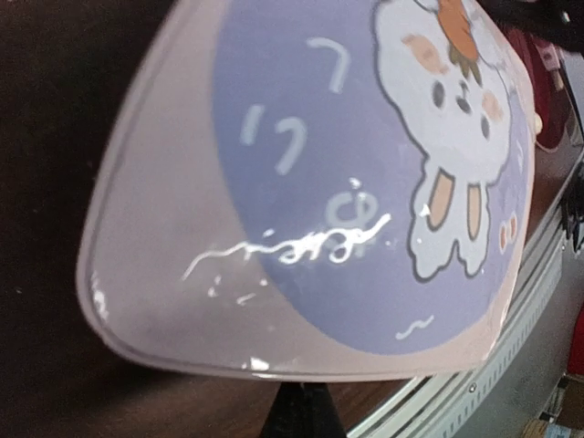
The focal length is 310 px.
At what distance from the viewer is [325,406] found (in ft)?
0.234

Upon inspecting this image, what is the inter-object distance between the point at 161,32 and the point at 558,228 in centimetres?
49.1

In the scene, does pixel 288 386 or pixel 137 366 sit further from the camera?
pixel 137 366

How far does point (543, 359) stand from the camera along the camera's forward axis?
0.357 meters

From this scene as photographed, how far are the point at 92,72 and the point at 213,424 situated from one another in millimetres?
166

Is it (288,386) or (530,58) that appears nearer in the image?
(288,386)

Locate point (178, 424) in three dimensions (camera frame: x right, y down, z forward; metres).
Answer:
(-0.058, 0.093, 0.117)

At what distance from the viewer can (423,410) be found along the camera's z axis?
0.202 meters

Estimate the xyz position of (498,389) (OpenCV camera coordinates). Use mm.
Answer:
(229, 186, 270)

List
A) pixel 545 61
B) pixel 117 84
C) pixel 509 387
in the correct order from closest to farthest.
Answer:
pixel 117 84
pixel 545 61
pixel 509 387

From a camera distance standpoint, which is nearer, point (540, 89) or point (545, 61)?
point (545, 61)

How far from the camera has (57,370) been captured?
0.300 ft

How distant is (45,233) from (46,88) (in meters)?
0.057

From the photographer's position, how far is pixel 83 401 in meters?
0.096

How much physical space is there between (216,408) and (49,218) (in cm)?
11.1

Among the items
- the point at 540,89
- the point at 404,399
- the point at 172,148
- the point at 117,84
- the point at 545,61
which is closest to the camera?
the point at 172,148

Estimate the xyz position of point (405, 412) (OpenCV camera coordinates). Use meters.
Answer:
(0.079, 0.138, 0.191)

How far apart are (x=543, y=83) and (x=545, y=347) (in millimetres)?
383

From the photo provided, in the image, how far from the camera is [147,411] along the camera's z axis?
0.110 meters

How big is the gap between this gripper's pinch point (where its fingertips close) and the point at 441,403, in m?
0.193

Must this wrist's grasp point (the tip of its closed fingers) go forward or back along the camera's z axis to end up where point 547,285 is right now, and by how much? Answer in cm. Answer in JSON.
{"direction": "forward", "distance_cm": 22.2}

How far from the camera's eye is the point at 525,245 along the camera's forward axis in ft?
0.871

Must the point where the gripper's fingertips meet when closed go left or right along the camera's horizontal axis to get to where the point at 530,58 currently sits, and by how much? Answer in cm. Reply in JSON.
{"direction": "right", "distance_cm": 27.2}

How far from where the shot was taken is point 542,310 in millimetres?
314

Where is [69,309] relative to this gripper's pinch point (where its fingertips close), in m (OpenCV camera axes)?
(-0.092, -0.021, 0.002)

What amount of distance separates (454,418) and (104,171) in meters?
0.324

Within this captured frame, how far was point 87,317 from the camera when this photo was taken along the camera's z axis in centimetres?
9.8
